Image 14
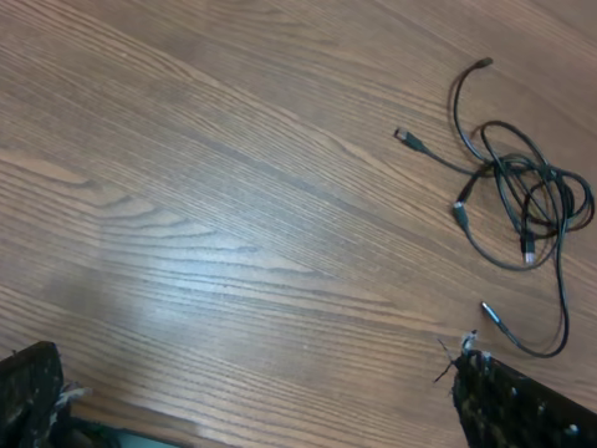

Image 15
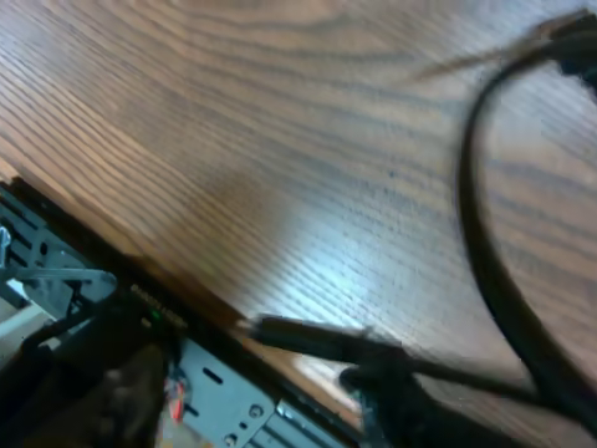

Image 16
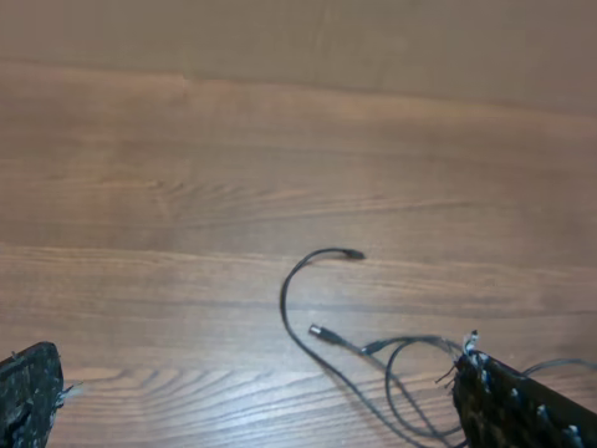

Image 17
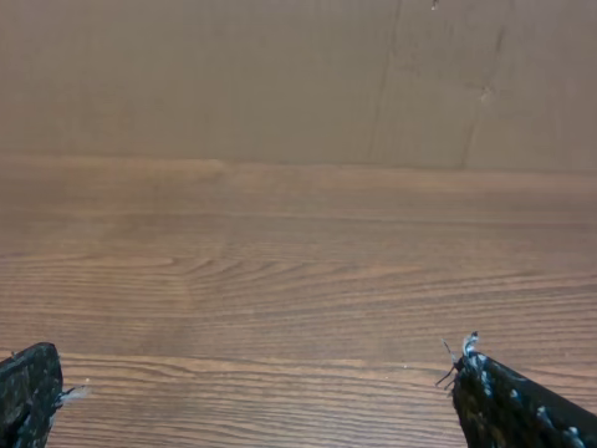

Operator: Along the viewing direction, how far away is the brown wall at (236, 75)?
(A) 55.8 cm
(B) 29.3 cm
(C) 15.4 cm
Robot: (A)
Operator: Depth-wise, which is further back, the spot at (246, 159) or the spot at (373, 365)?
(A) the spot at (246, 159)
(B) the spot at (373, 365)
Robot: (A)
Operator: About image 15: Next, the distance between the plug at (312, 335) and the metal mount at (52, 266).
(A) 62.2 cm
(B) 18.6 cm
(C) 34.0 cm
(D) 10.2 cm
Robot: (B)
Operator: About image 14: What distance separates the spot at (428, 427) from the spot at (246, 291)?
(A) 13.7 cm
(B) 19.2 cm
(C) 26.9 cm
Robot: (C)
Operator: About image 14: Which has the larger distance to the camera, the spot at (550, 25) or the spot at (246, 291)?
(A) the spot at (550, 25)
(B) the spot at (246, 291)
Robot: (A)
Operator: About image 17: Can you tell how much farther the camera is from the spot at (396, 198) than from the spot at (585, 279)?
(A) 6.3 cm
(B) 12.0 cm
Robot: (B)
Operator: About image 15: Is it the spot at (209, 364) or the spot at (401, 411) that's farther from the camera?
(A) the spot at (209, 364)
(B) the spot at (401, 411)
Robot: (A)
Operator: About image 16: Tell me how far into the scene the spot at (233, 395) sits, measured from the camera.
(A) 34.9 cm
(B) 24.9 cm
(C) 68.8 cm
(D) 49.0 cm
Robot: (D)
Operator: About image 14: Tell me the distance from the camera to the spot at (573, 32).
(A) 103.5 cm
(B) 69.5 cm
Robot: (B)
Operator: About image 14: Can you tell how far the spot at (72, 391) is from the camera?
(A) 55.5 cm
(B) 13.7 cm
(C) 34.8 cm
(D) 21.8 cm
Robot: (C)
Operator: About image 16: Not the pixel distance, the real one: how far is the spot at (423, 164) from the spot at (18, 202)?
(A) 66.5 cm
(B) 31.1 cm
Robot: (A)
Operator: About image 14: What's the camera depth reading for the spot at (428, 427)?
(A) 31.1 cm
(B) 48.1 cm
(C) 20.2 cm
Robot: (B)
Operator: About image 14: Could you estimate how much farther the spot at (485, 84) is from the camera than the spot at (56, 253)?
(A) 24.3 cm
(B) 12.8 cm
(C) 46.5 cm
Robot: (A)
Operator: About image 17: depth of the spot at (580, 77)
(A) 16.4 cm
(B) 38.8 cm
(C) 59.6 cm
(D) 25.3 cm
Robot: (C)
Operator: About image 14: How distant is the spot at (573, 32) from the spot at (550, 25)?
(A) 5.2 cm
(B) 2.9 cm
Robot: (A)
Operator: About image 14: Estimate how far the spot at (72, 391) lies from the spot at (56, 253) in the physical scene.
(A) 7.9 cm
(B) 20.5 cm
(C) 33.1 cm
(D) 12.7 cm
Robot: (D)
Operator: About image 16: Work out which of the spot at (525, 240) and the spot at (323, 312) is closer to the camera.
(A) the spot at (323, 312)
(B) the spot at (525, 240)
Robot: (A)
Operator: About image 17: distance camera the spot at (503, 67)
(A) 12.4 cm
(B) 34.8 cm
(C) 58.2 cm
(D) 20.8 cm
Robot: (C)
